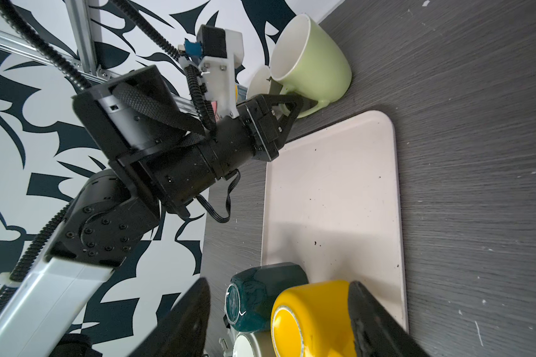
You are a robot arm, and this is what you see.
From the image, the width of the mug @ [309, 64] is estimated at 9 centimetres.
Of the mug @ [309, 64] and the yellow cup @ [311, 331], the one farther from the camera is the mug.
